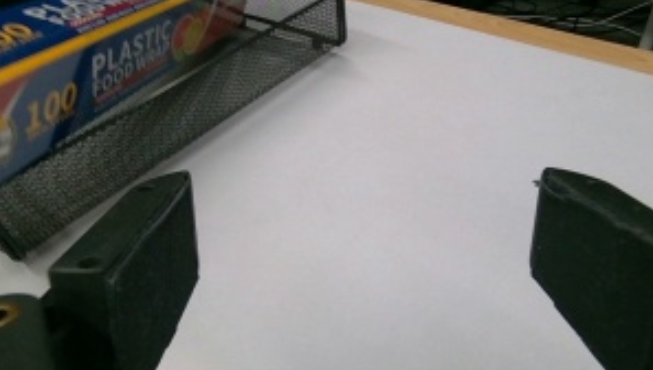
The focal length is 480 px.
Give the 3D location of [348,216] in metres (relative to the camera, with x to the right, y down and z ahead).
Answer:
(0.013, 0.019, 0.287)

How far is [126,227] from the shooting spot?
0.248ft

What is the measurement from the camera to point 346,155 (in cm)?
32.8

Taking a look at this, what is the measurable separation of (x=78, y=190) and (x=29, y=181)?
1.12 inches

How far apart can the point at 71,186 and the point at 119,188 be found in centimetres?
3.3

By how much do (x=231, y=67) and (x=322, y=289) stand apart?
0.170m

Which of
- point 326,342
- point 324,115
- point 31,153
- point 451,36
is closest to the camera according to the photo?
point 326,342

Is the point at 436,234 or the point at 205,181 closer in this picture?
the point at 436,234

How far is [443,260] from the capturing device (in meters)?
0.258

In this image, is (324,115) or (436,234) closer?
(436,234)

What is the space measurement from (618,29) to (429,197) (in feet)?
6.279

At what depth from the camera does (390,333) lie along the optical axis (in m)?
0.231

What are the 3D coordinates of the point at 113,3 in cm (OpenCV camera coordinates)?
(-14.0, -11.9, 30.7)

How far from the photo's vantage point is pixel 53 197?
0.272m

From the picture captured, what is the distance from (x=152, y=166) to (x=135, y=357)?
0.264m

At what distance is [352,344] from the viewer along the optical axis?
0.228 metres

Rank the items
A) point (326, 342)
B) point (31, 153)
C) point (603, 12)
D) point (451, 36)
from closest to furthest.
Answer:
point (326, 342)
point (31, 153)
point (451, 36)
point (603, 12)

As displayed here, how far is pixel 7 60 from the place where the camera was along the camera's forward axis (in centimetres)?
24.7

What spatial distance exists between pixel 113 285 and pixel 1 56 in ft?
0.808

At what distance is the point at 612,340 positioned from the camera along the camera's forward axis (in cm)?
7.8

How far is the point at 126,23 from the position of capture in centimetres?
29.9

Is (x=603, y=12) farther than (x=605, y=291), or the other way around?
(x=603, y=12)

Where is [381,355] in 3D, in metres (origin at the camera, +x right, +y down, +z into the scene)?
(0.025, 0.079, 0.223)
